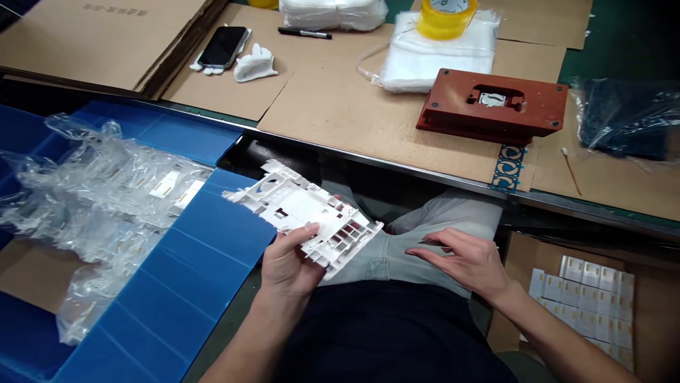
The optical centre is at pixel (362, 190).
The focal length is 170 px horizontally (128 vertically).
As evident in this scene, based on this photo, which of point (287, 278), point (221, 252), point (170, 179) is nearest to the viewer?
point (287, 278)

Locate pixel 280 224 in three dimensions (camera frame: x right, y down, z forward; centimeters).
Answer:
(-9.7, 5.4, 20.3)

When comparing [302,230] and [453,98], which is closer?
[302,230]

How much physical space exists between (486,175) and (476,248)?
18.7 centimetres

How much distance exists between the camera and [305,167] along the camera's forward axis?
1.028 m

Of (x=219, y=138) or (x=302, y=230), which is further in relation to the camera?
(x=219, y=138)

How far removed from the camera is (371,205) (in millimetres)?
976

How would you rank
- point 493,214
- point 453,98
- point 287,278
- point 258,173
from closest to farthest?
point 287,278 < point 453,98 < point 493,214 < point 258,173

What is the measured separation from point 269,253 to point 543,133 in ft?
1.494

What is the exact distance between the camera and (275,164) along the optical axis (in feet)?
0.706

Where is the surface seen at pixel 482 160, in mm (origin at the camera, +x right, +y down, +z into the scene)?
(225, -75, 318)

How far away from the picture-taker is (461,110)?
27.4 cm

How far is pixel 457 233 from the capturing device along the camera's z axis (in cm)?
24.3

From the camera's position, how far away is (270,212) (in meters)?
0.208

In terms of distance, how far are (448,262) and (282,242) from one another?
21.1 cm

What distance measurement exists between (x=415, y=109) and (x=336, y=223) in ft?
1.103

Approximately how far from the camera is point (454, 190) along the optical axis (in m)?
0.470

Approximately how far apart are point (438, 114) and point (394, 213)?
0.735 m

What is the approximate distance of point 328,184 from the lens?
2.548 ft

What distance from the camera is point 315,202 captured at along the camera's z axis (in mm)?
219

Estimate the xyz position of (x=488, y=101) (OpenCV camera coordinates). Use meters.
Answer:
(0.213, -0.201, 0.288)

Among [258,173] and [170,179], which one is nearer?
[170,179]

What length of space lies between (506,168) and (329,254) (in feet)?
1.180
